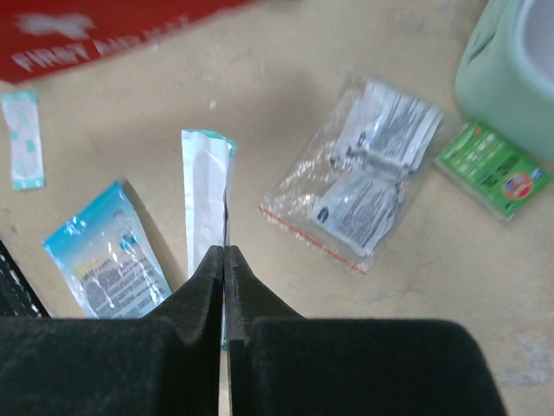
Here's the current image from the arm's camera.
What gripper opening do I need for the green packet? A rough figure will do. Write numbers in words. Thirty-five millimetres
what is distance of the green packet to the camera
A rough figure will do. Write numbers in words. Two hundred twenty-six millimetres
how big is the green packet lengthwise
A rough figure will do. Write numbers in words. Fifty-five millimetres
